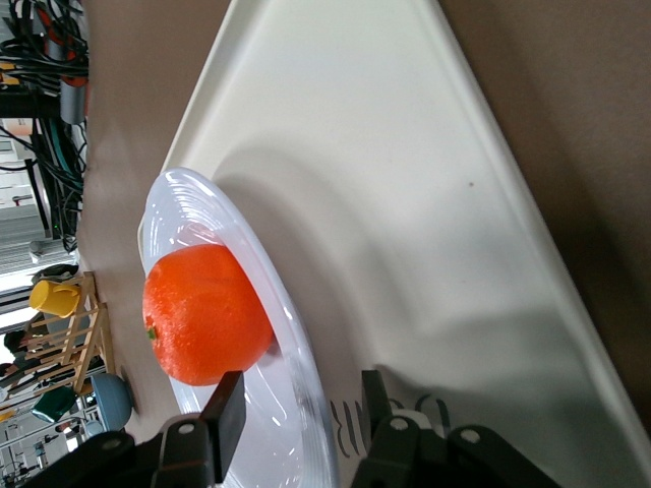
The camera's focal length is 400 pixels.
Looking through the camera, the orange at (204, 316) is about 17.9 cm away.
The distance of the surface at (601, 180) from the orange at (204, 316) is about 15.6 cm.
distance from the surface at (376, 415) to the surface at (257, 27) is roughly 16.6 cm
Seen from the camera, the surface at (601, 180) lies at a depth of 9.0 cm.
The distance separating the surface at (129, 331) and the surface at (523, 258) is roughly 69.3 cm.
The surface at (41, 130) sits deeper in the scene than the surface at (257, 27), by 58.0 cm.
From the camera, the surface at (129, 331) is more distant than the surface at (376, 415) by 53.8 cm.
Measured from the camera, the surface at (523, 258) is 10.5 cm away.
